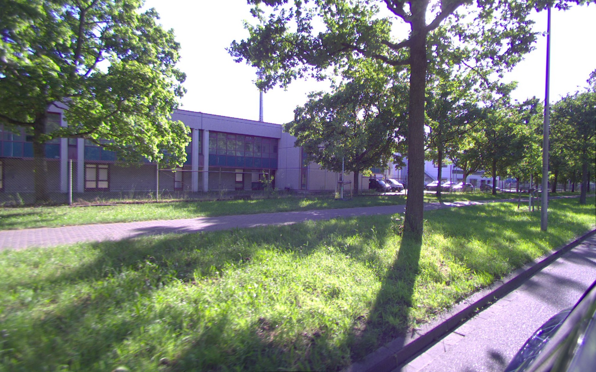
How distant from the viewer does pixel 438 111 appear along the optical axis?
68.9ft

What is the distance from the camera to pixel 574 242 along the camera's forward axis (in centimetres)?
784

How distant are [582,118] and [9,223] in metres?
29.6

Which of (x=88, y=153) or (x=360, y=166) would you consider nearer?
(x=360, y=166)

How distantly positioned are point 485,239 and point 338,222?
3.56m

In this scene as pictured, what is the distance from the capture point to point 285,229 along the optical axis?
7.44 metres

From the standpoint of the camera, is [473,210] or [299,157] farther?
[299,157]

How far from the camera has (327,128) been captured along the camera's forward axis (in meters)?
23.0

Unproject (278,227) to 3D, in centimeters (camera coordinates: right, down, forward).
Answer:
(-40, 109, 771)

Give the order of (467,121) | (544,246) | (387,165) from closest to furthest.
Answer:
(544,246), (467,121), (387,165)

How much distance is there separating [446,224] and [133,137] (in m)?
12.4

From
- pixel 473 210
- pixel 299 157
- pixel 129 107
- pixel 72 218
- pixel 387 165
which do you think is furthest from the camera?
pixel 299 157

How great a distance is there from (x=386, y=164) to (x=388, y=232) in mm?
21586

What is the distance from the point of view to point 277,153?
1507 inches

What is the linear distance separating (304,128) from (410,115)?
17588mm

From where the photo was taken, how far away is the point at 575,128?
21379 mm

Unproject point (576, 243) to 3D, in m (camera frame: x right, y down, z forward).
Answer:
(7.25, 1.52, 7.92)

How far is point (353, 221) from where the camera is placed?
9.12 meters

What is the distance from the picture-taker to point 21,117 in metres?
12.9

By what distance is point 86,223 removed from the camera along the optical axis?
25.6ft

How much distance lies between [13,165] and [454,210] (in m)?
32.3

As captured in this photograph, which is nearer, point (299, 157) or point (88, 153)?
point (88, 153)

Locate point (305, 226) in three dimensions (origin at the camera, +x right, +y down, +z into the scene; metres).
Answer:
(0.29, 1.09, 7.94)
